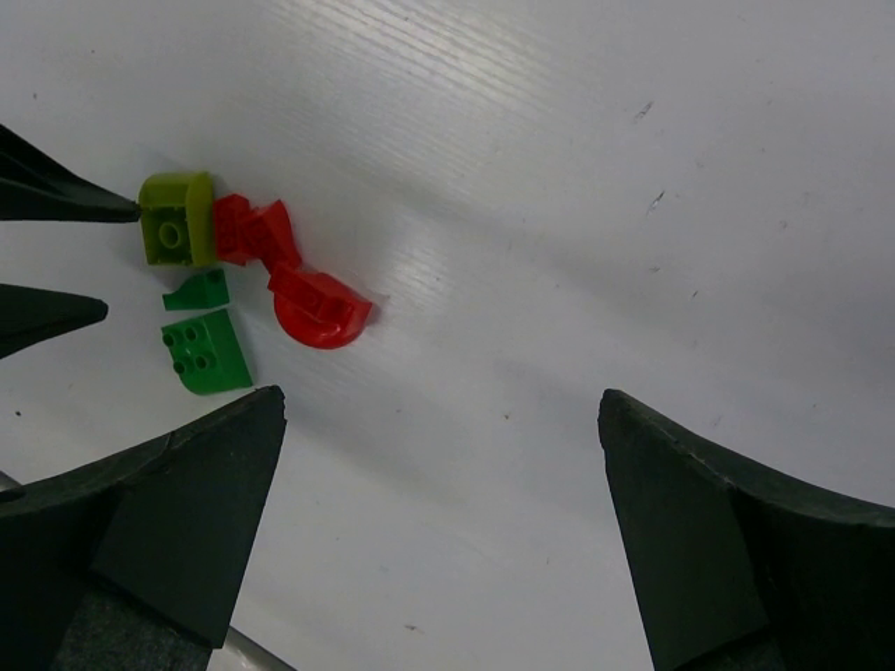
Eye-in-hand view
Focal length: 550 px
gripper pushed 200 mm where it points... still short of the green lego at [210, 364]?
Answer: no
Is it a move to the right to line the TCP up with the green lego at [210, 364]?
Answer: no
